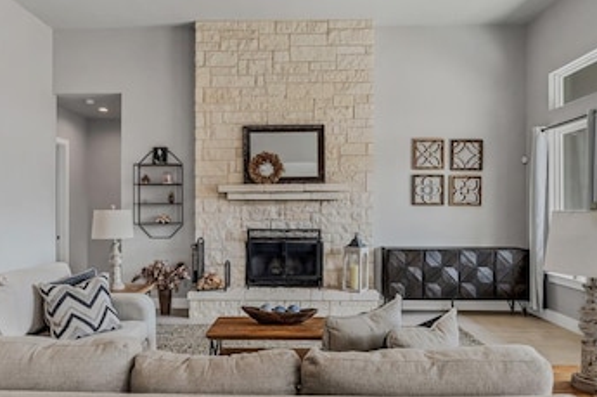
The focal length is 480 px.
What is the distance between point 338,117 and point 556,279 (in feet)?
9.91

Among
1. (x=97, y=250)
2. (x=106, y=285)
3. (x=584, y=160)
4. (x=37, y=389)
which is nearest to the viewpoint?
(x=37, y=389)

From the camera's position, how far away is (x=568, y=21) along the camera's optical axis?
5058 millimetres

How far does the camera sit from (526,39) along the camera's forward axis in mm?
5913

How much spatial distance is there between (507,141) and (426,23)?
175cm

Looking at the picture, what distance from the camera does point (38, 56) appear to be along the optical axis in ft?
18.3

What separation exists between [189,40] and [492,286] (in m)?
4.65

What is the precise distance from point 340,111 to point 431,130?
3.89 ft

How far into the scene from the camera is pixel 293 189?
5575mm

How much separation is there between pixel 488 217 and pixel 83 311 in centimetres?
473

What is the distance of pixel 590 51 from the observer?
4.69 meters

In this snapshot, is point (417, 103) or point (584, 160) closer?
point (584, 160)

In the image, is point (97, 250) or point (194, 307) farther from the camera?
point (97, 250)

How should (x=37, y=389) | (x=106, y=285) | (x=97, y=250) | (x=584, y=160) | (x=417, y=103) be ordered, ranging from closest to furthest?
(x=37, y=389), (x=106, y=285), (x=584, y=160), (x=417, y=103), (x=97, y=250)

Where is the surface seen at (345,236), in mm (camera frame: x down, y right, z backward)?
(453, 546, -5687)

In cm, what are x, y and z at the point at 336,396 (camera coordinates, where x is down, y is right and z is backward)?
(57, 11, -138)

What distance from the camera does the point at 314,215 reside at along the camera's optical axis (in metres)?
5.70

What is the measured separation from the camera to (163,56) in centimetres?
587

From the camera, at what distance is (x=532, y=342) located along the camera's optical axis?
4.57 metres

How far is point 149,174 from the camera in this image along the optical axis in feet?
19.4

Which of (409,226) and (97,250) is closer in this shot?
(409,226)

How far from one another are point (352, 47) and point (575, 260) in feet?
14.1

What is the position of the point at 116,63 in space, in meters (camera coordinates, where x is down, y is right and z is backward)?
(-1.68, -2.27, -5.90)
